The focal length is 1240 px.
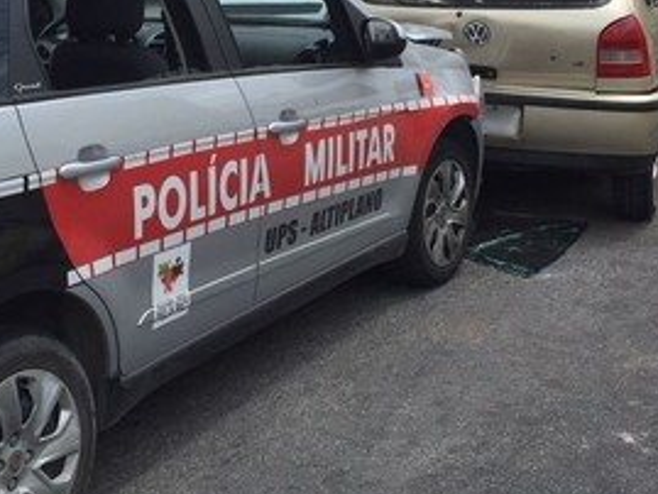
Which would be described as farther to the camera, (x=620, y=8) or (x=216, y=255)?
(x=620, y=8)

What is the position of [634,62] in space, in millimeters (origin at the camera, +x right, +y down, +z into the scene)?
(1493, -902, 6062)

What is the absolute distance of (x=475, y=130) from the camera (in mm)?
5727

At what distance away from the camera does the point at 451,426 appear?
167 inches

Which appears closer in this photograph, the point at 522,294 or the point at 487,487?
the point at 487,487

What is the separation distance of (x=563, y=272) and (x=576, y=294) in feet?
1.03

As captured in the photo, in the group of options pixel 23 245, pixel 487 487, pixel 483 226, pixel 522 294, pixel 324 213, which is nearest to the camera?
pixel 23 245

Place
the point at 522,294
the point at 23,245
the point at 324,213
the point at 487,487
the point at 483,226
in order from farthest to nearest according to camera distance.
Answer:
the point at 483,226
the point at 522,294
the point at 324,213
the point at 487,487
the point at 23,245

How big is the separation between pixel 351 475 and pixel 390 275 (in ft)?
5.88

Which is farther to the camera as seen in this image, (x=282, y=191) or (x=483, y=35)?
(x=483, y=35)

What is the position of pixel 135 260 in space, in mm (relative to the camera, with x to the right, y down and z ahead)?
(-541, 37, 3482)

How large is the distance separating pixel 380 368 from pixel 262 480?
99 cm

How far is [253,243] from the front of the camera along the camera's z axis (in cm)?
405

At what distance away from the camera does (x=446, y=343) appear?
4972mm

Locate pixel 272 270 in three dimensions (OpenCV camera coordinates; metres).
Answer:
(-0.19, 0.08, 4.21)

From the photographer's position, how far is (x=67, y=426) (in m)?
3.33

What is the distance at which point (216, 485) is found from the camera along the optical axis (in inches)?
151

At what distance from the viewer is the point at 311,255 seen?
4.46m

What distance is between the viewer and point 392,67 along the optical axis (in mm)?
4952

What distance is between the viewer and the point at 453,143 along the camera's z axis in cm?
554

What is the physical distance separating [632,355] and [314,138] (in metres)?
1.53

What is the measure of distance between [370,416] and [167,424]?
0.69m

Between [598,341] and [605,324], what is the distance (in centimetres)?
21
